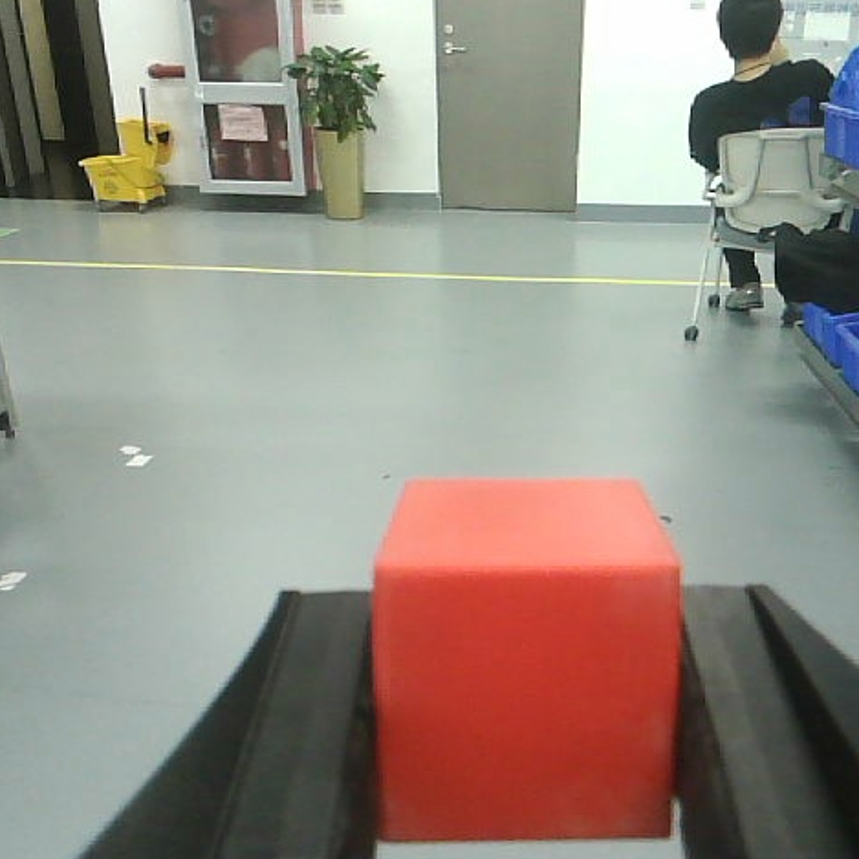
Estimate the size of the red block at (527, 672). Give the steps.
Actual span ≈ 4.1 cm
Edge pixels: (527, 480), (527, 837)
Span in pixels = 837 - 480 = 357 px
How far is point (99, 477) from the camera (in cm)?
231.4
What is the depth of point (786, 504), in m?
2.224
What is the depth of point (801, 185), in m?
3.105
